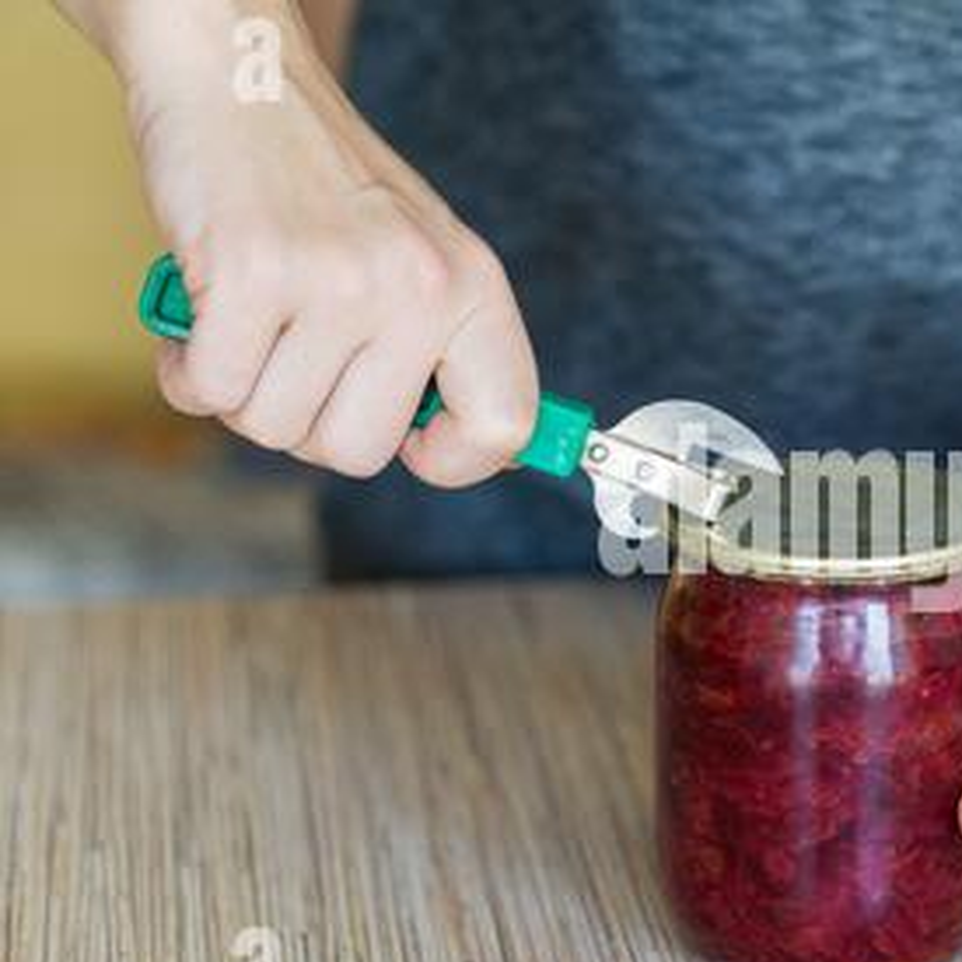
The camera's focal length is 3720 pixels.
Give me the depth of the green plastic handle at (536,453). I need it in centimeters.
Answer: Roughly 95.5 cm
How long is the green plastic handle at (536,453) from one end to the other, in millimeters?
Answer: Roughly 119 mm
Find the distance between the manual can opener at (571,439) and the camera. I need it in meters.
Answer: Roughly 0.954 m
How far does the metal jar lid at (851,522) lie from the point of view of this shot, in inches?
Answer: Roughly 36.4 in
